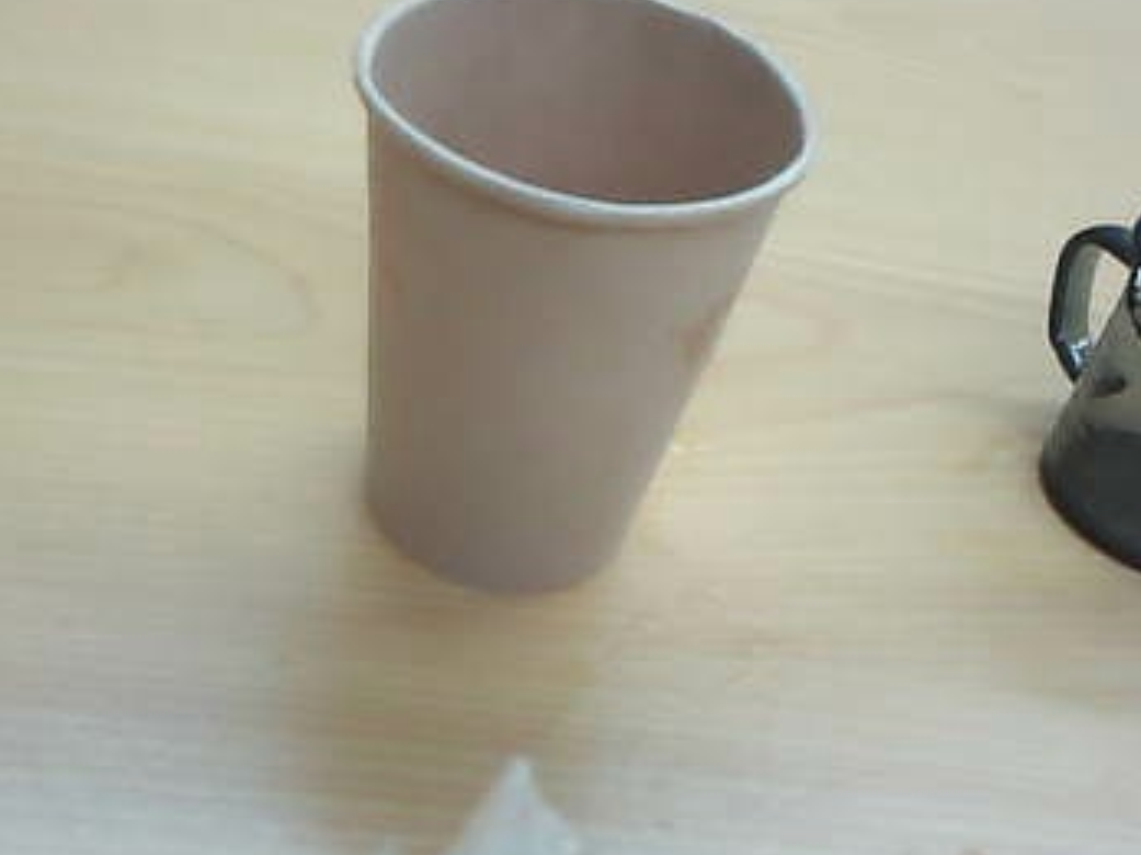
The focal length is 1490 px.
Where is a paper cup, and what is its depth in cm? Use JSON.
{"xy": [586, 149], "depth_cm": 27.7}
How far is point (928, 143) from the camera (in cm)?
44.6
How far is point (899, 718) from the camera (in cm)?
26.7
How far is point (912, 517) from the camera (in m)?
0.311
